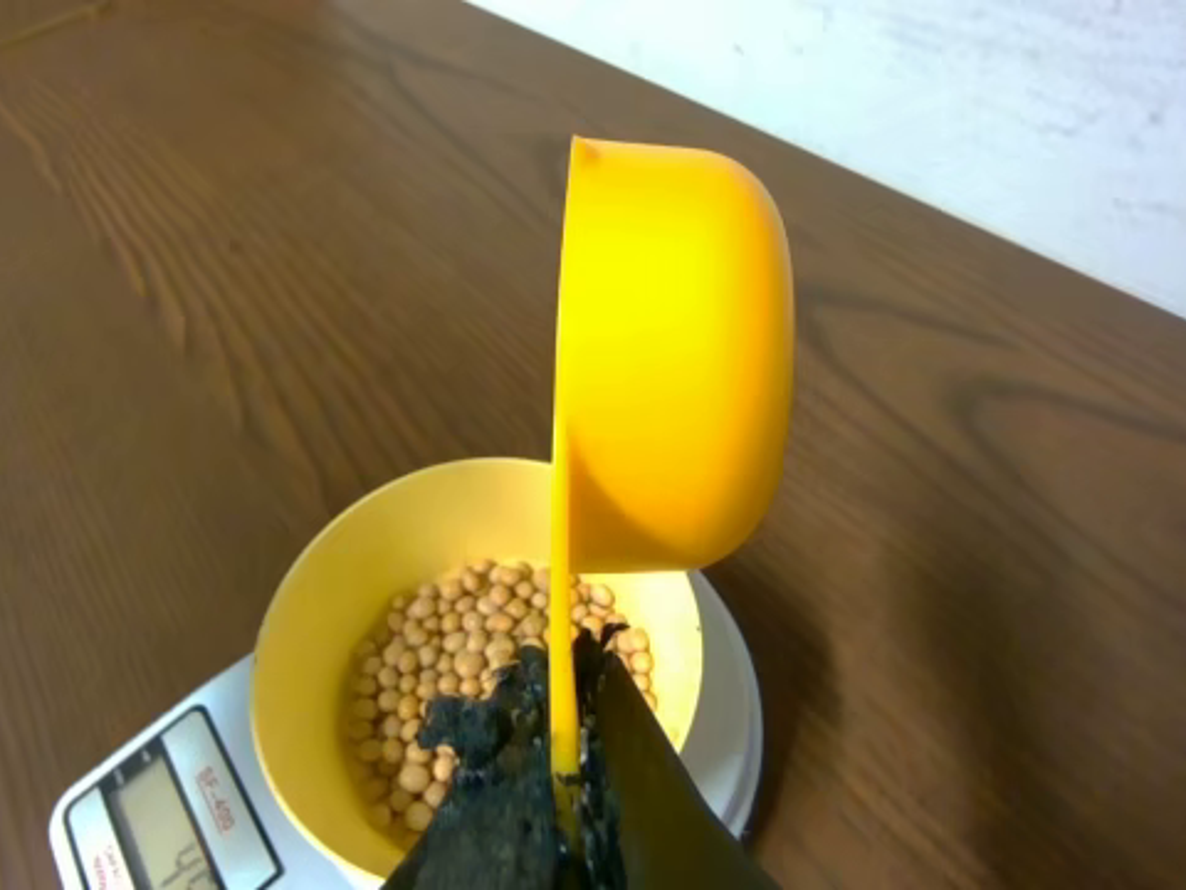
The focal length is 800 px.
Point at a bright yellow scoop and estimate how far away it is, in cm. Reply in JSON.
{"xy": [675, 288], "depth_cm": 9.9}
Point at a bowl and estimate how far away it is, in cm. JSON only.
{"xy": [455, 515], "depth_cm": 25.5}
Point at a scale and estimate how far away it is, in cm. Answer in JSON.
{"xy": [169, 824], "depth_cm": 25.3}
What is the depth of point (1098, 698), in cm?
26.2
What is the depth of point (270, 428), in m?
0.382
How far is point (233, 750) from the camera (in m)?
0.262
